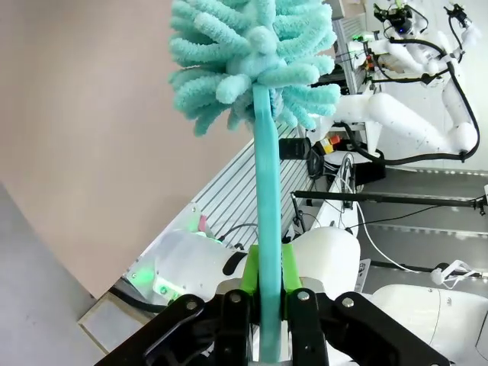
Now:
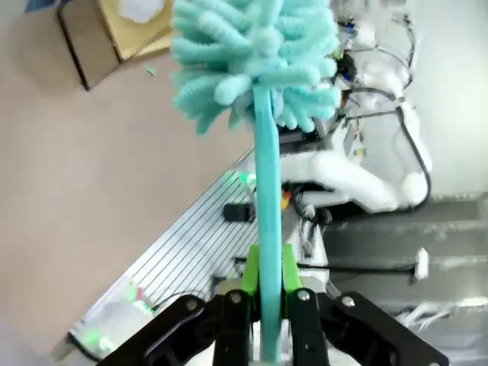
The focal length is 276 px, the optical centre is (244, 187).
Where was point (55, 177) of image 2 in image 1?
[145, 53]
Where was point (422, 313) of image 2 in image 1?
[451, 272]
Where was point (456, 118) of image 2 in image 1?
[474, 96]
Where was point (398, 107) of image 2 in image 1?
[448, 62]
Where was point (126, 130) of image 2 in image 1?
hidden
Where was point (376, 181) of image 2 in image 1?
[430, 127]
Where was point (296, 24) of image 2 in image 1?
moved
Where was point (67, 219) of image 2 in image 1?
[155, 105]
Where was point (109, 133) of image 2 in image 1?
hidden
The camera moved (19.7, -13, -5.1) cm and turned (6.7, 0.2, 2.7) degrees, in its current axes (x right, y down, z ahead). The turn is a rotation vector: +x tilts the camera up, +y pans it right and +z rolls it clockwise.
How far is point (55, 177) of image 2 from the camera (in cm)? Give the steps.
In image 1: (145, 53)
Lens distortion: too large to triangulate
Depth by eye ≈ 43.1 cm
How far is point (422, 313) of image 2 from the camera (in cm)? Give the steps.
In image 1: (451, 272)
Lens distortion: too large to triangulate
Depth by eye ≈ 112.3 cm
